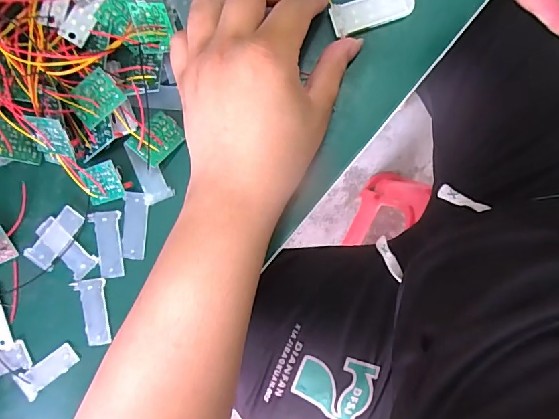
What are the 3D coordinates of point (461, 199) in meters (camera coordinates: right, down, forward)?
(0.195, -0.010, 0.453)

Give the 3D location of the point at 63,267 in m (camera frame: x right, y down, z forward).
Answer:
(-0.158, 0.042, 0.308)

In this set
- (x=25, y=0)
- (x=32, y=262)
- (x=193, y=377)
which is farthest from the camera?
(x=32, y=262)

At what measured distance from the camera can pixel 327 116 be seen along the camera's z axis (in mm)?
267

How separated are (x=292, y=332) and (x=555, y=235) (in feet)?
0.84

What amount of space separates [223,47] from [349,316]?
0.31m

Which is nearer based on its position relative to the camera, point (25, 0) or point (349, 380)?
point (25, 0)

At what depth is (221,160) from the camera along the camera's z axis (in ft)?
0.81

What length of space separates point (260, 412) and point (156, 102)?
13.59 inches

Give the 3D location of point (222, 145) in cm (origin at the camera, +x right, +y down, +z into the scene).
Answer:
(-3.3, -3.7, 24.5)

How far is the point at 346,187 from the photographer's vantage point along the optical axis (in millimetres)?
1023

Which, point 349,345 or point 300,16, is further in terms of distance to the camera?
point 349,345

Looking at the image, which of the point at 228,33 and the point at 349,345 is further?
the point at 349,345

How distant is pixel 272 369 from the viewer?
1.447ft

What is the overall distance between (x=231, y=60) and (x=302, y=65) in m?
0.08

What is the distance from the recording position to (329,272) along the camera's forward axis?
0.48 metres

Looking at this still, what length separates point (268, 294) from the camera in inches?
18.36

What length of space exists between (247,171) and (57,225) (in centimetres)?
15.9

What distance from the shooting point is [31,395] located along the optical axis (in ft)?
1.02

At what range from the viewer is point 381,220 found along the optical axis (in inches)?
39.67

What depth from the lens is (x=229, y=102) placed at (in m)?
0.24

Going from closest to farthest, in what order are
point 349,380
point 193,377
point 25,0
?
point 193,377
point 25,0
point 349,380

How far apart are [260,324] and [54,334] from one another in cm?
20.4
